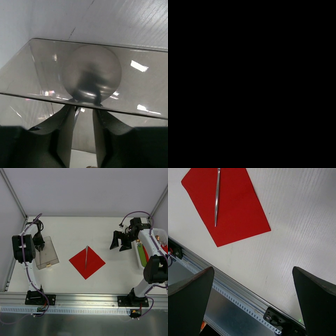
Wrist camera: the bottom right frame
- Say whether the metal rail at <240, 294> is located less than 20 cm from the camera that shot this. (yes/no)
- No.
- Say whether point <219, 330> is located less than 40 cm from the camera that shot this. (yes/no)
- No.
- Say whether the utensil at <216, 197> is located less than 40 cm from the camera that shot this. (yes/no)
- Yes.
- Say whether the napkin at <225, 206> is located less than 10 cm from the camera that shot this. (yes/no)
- No.
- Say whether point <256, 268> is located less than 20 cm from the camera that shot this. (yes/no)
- No.
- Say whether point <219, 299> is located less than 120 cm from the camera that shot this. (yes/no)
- Yes.
